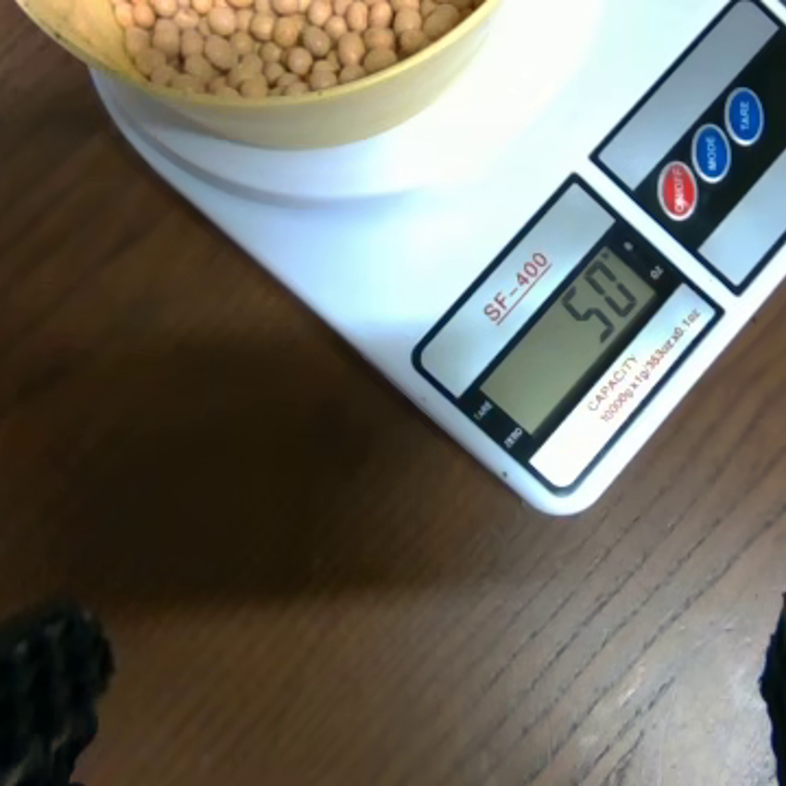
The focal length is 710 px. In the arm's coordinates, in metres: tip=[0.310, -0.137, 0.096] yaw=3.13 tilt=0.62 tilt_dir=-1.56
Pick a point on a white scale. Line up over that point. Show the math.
White scale: at (540, 247)
Where the gripper would land: (444, 581)
Error right in the picture ≈ 0.024 m
Error up in the picture ≈ 0.085 m
Picture right, in the arm's axes = (cos(yaw), sin(yaw)) = (cos(3.13), sin(3.13)) = (-1.000, 0.012)
Picture up, in the arm's axes = (-sin(yaw), cos(yaw)) = (-0.012, -1.000)
Move = error right · picture right + error up · picture up = 0.024 · (-1.000, 0.012) + 0.085 · (-0.012, -1.000) = (-0.025, -0.085) m
Target = tip + move = (0.310, -0.137) + (-0.025, -0.085) = (0.285, -0.222) m
Distance to move = √((-0.025)² + (-0.085)²) = 0.089 m
Lined up before the move (within 0.02 m)? 0.089 ≥ 0.02, so no
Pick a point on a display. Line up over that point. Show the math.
Display: at (575, 335)
Where the gripper would land: (444, 581)
Error right in the picture ≈ 0.033 m
Error up in the picture ≈ 0.062 m
Picture right, in the arm's axes = (cos(yaw), sin(yaw)) = (cos(3.13), sin(3.13)) = (-1.000, 0.012)
Picture up, in the arm's axes = (-sin(yaw), cos(yaw)) = (-0.012, -1.000)
Move = error right · picture right + error up · picture up = 0.033 · (-1.000, 0.012) + 0.062 · (-0.012, -1.000) = (-0.034, -0.062) m
Target = tip + move = (0.310, -0.137) + (-0.034, -0.062) = (0.276, -0.199) m
Distance to move = √((-0.034)² + (-0.062)²) = 0.071 m
Lined up before the move (within 0.02 m)? 0.071 ≥ 0.02, so no
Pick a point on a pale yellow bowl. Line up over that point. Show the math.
Pale yellow bowl: at (337, 116)
Where the gripper would land: (444, 581)
Error right in the picture ≈ -0.022 m
Error up in the picture ≈ 0.100 m
Picture right, in the arm's axes = (cos(yaw), sin(yaw)) = (cos(3.13), sin(3.13)) = (-1.000, 0.012)
Picture up, in the arm's axes = (-sin(yaw), cos(yaw)) = (-0.012, -1.000)
Move = error right · picture right + error up · picture up = -0.022 · (-1.000, 0.012) + 0.100 · (-0.012, -1.000) = (0.021, -0.100) m
Target = tip + move = (0.310, -0.137) + (0.021, -0.100) = (0.331, -0.237) m
Distance to move = √(0.021² + (-0.100)²) = 0.102 m
Lined up before the move (within 0.02 m)? 0.102 ≥ 0.02, so no
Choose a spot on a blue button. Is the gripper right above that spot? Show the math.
Blue button: at (745, 112)
Where the gripper would land: (444, 581)
Error right in the picture ≈ 0.082 m
Error up in the picture ≈ 0.125 m
Picture right, in the arm's axes = (cos(yaw), sin(yaw)) = (cos(3.13), sin(3.13)) = (-1.000, 0.012)
Picture up, in the arm's axes = (-sin(yaw), cos(yaw)) = (-0.012, -1.000)
Move = error right · picture right + error up · picture up = 0.082 · (-1.000, 0.012) + 0.125 · (-0.012, -1.000) = (-0.084, -0.124) m
Target = tip + move = (0.310, -0.137) + (-0.084, -0.124) = (0.226, -0.261) m
Distance to move = √((-0.084)² + (-0.124)²) = 0.150 m
Lined up (within 0.02 m)? 0.150 ≥ 0.02, so no
